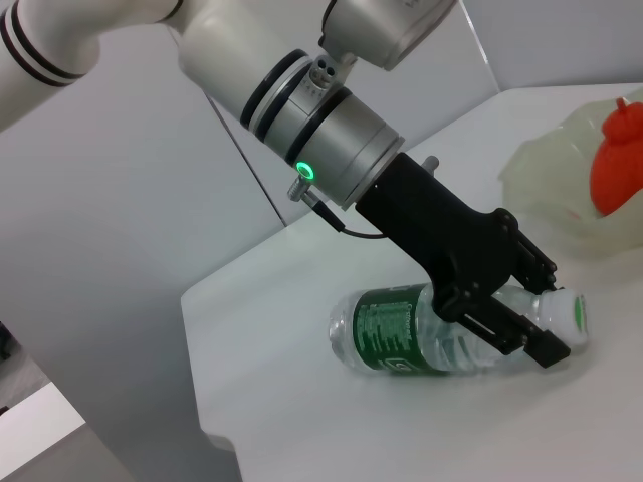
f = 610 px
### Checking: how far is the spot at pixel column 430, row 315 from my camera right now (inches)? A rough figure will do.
16 in

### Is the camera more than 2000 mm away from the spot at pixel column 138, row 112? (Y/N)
N

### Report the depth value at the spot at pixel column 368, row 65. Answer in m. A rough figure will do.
0.91 m

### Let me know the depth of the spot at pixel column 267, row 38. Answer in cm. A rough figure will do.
34 cm

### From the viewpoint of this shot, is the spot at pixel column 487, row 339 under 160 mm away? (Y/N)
N

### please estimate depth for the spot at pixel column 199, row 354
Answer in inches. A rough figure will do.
26 in

